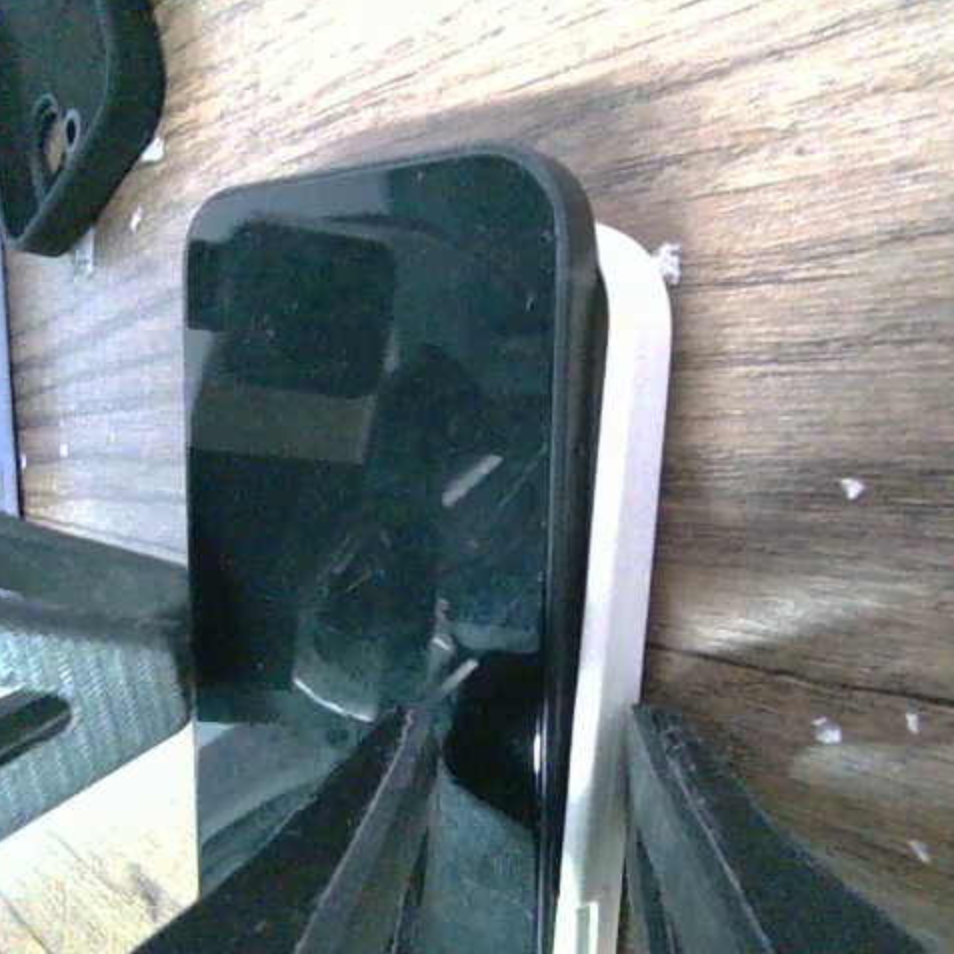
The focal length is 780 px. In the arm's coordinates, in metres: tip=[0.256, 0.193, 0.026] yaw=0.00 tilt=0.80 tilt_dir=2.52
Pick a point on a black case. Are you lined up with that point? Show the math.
Black case: pixel (67, 65)
Spot straight below the gripper: (531, 755)
Gap right in the image ≈ -0.159 m
Gap up in the image ≈ 0.141 m
Image right, in the arm's axes = (cos(yaw), sin(yaw)) = (cos(0.00), sin(0.00)) = (1.000, 0.000)
Image up, in the arm's axes = (-sin(yaw), cos(yaw)) = (0.000, 1.000)
Move = gap right × image right + gap up × image up = -0.159 × (1.000, 0.000) + 0.141 × (0.000, 1.000) = (-0.159, 0.141) m
New position = tip + move = (0.256, 0.193) + (-0.159, 0.141) = (0.097, 0.334) m
Distance to move = √((-0.159)² + 0.141²) = 0.213 m
Lined up (within 0.02 m)? 0.213 ≥ 0.02, so no
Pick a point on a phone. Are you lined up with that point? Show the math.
Phone: pixel (391, 339)
Spot straight below the gripper: (531, 755)
Gap right in the image ≈ -0.015 m
Gap up in the image ≈ 0.052 m
Image right, in the arm's axes = (cos(yaw), sin(yaw)) = (cos(0.00), sin(0.00)) = (1.000, 0.000)
Image up, in the arm's axes = (-sin(yaw), cos(yaw)) = (0.000, 1.000)
Move = gap right × image right + gap up × image up = -0.015 × (1.000, 0.000) + 0.052 × (0.000, 1.000) = (-0.015, 0.052) m
New position = tip + move = (0.256, 0.193) + (-0.015, 0.052) = (0.241, 0.245) m
Distance to move = √((-0.015)² + 0.052²) = 0.054 m
Lined up (within 0.02 m)? 0.054 ≥ 0.02, so no
